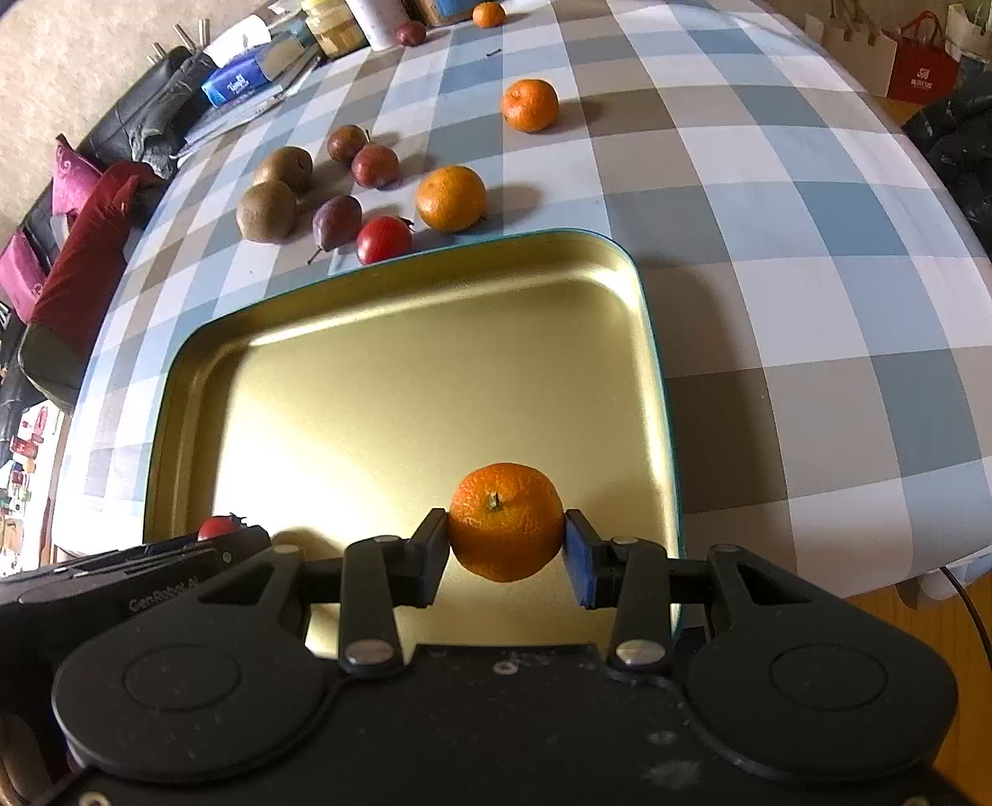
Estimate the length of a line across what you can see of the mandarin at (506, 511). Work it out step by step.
Actual size: about 3.6 cm
Edge pixels: (506, 462), (506, 583)
Size in pixels = 583 - 462 = 121 px
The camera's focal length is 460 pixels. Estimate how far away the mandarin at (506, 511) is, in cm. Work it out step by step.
Depth = focal length * actual size / size in pixels = 460 * 3.6 / 121 = 13.7 cm
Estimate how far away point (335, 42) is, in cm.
48.2
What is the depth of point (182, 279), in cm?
37.7
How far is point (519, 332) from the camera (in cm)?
23.7
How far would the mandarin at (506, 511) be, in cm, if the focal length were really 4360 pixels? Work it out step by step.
Depth = focal length * actual size / size in pixels = 4360 * 3.6 / 121 = 129.7 cm
